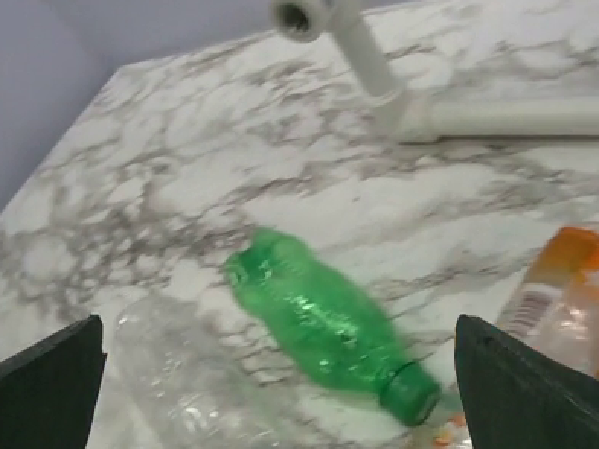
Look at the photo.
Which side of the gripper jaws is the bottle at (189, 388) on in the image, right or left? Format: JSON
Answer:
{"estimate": "left"}
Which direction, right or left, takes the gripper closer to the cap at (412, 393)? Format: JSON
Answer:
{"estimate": "right"}
